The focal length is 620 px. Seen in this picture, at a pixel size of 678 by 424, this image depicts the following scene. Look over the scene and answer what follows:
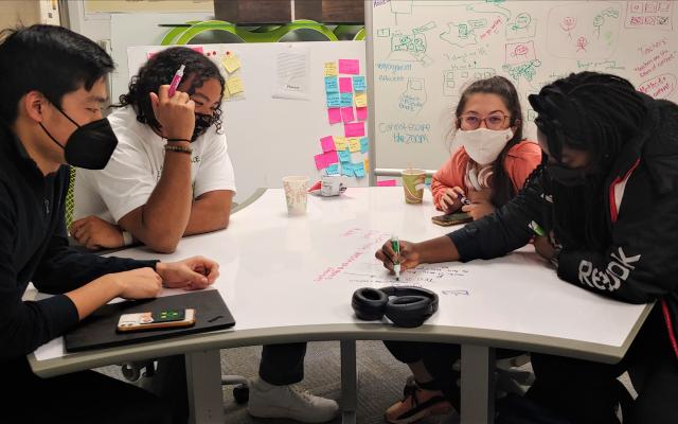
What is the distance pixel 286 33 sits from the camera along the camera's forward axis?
11.9ft

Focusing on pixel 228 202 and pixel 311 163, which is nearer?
pixel 228 202

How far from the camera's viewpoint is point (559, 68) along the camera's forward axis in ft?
8.77

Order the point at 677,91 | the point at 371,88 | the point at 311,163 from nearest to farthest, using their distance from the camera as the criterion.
the point at 677,91
the point at 371,88
the point at 311,163

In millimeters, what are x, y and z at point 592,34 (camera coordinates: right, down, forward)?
(1060, -741, 2580)

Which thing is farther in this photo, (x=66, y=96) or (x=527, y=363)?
(x=527, y=363)

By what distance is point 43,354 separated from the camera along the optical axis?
113 cm

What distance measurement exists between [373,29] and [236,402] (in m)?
1.83

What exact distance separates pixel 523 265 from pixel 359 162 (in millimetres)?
2297

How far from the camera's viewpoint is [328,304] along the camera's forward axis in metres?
1.33

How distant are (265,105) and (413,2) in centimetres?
113

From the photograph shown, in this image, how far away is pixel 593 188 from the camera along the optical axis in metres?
1.37

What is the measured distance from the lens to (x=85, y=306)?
1.22m

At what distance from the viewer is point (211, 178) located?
79.4 inches

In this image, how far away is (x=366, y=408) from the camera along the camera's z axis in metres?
2.26

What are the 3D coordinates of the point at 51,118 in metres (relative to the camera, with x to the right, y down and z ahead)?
(-0.58, -0.19, 1.26)

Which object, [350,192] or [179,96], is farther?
[350,192]

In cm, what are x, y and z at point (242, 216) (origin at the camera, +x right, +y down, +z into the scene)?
(-32, 2, 202)

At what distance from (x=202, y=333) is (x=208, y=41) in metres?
2.71

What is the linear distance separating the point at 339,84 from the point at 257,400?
2.07 metres

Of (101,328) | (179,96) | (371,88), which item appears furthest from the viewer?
(371,88)

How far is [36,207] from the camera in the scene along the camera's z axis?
4.29 feet

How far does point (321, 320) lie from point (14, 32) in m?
0.86
